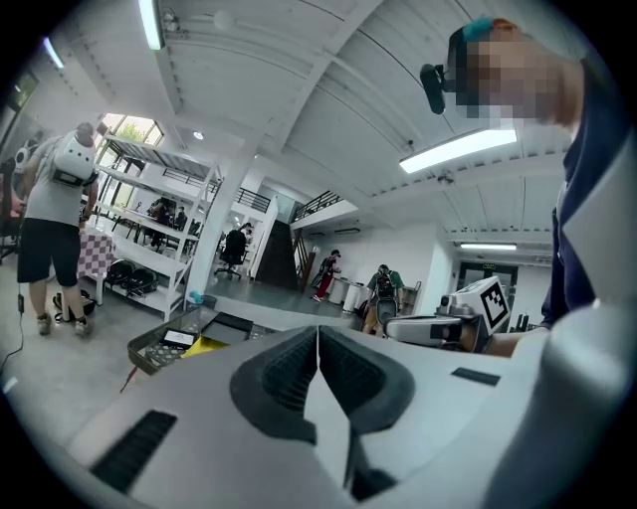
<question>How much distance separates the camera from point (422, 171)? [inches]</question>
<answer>Maybe 68.2 inches.</answer>
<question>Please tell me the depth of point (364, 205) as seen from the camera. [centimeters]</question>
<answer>290.1 centimeters, roughly.</answer>
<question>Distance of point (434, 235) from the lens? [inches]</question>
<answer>Close to 105.5 inches.</answer>
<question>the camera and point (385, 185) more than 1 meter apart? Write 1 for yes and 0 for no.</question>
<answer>1</answer>
